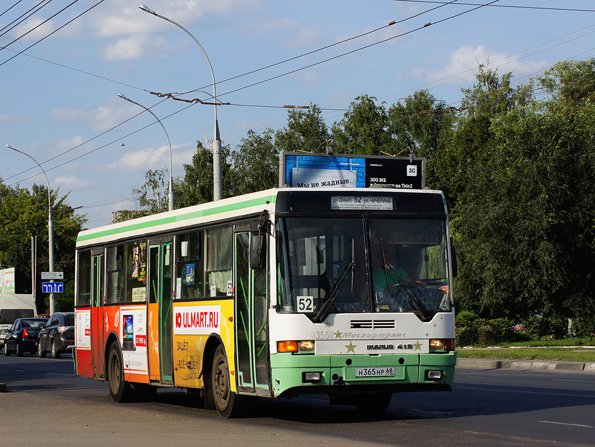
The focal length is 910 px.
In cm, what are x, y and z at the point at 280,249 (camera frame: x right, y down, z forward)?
(-21, 31, 1107)

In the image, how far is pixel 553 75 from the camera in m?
63.8

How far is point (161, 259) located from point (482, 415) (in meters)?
5.53

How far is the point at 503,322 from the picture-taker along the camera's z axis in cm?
3782

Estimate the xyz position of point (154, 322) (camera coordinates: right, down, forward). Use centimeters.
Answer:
(-225, 156, 1440)

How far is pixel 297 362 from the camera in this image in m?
10.7

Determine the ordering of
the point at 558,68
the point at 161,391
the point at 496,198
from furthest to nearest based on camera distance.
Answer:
the point at 558,68, the point at 496,198, the point at 161,391

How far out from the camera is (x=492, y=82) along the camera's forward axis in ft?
217

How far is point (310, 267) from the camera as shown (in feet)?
35.9

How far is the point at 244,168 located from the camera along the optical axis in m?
71.8

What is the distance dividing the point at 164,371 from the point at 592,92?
1828 inches

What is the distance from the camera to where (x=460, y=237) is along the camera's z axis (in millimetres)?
38204

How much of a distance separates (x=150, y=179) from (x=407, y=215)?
7027 centimetres

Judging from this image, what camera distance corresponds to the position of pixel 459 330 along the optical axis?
1445 inches

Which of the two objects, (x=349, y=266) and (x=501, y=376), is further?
(x=501, y=376)

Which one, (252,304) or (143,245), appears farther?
(143,245)

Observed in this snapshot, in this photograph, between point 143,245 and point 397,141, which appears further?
point 397,141

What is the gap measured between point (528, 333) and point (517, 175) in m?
9.95

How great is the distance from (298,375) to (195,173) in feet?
214

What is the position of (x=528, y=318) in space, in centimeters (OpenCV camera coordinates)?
(1062, 435, 4187)

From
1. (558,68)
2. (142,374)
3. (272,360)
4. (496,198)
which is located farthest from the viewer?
(558,68)

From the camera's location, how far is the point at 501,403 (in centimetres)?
1360

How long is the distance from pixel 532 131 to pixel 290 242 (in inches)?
954
